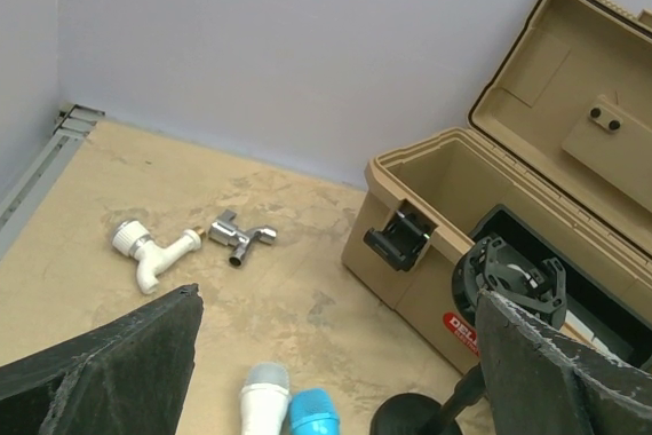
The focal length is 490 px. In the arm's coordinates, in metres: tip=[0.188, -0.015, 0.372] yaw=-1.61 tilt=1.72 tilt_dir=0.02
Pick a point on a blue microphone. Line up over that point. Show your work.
Blue microphone: at (312, 409)
Spot straight below the gripper: below the image
Error right in the image ≈ 0.070 m
Error up in the image ≈ 0.149 m
Image right, in the arm's axes = (cos(yaw), sin(yaw)) = (cos(-1.61), sin(-1.61)) = (-0.039, -0.999)
Image up, in the arm's axes = (-sin(yaw), cos(yaw)) = (0.999, -0.039)
Move = error right · image right + error up · image up = 0.070 · (-0.039, -0.999) + 0.149 · (0.999, -0.039) = (0.146, -0.076) m
New position = tip + move = (0.188, -0.015) + (0.146, -0.076) = (0.334, -0.091) m
Length of the move = √(0.146² + (-0.076)²) = 0.165 m
Lined up before the move (within 0.02 m)? 0.165 ≥ 0.02, so no
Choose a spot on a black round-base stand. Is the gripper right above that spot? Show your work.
Black round-base stand: at (416, 434)
Spot straight below the gripper: below the image
Error right in the image ≈ 0.192 m
Error up in the image ≈ 0.159 m
Image right, in the arm's axes = (cos(yaw), sin(yaw)) = (cos(-1.61), sin(-1.61)) = (-0.039, -0.999)
Image up, in the arm's axes = (-sin(yaw), cos(yaw)) = (0.999, -0.039)
Move = error right · image right + error up · image up = 0.192 · (-0.039, -0.999) + 0.159 · (0.999, -0.039) = (0.151, -0.198) m
New position = tip + move = (0.188, -0.015) + (0.151, -0.198) = (0.339, -0.213) m
Length of the move = √(0.151² + (-0.198)²) = 0.249 m
Lined up (within 0.02 m)? 0.249 ≥ 0.02, so no
